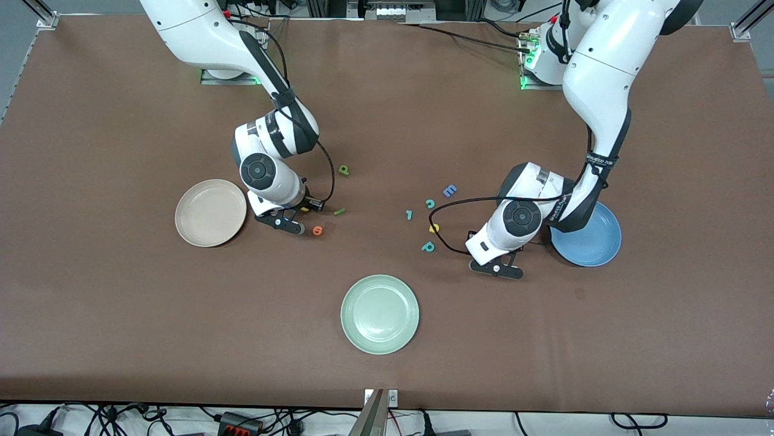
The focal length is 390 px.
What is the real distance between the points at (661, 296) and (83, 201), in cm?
162.7
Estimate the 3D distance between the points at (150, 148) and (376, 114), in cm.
69.0
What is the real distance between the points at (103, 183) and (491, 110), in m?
1.183
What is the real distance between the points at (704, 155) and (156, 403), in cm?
165.6
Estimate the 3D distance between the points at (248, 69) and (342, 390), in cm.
75.4
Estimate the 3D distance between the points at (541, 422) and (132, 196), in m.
1.253
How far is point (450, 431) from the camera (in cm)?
94.7
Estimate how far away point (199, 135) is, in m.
1.206
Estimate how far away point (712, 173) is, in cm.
116.2
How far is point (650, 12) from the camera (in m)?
0.596
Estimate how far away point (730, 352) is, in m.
0.999
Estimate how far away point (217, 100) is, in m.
1.245
